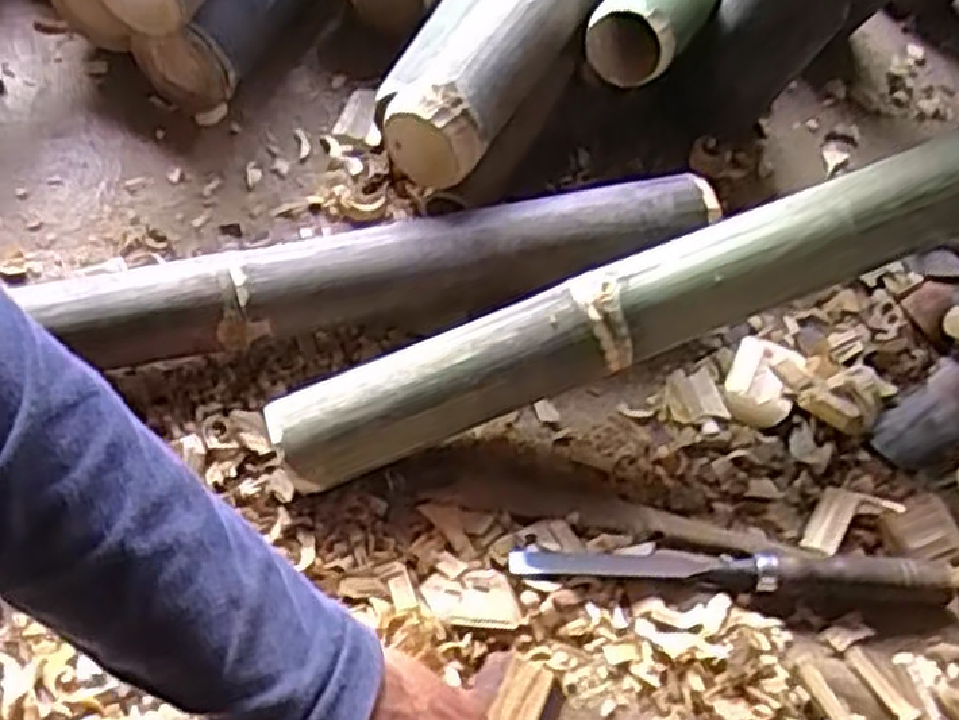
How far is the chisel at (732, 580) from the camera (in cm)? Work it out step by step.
Opposite edges: (508, 555), (956, 585)
Physical size ≈ 25.3 cm
Size in the image = √((956 - 508)² + (585 - 555)²) = 449 px
Focal length ≈ 1000 px
Distance = focal length · physical size / size in the image = 1000 · 25.3 / 449 = 56.3 cm
